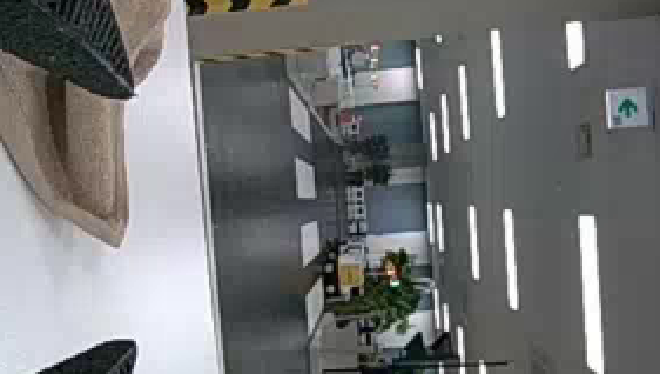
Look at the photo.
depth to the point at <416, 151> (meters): 10.06
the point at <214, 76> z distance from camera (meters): 3.67
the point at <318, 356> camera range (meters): 6.77
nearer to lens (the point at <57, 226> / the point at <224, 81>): point at <57, 226>
